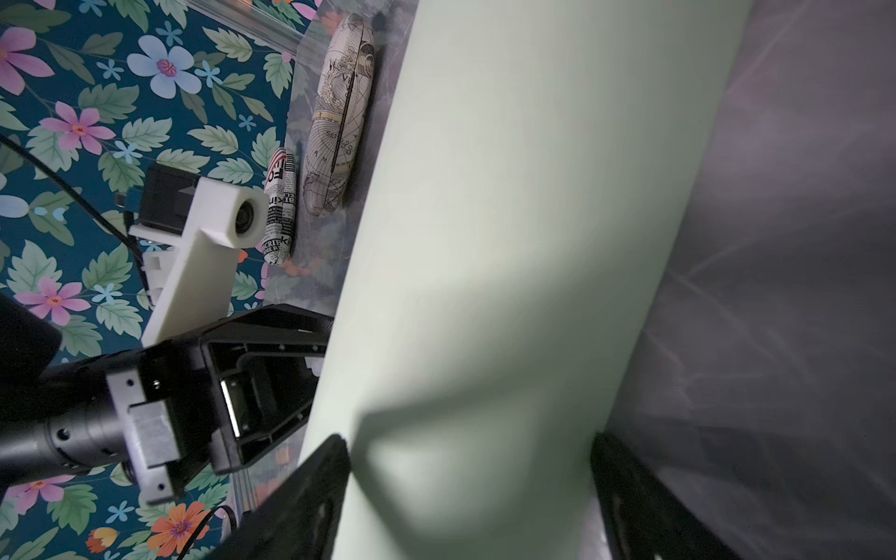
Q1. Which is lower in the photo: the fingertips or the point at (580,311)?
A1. the fingertips

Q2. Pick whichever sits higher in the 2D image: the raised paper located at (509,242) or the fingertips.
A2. the raised paper located at (509,242)

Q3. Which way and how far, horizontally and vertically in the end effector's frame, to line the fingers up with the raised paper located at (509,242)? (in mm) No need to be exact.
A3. 11 to the right, 60 up

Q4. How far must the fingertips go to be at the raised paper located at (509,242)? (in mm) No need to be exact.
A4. 61

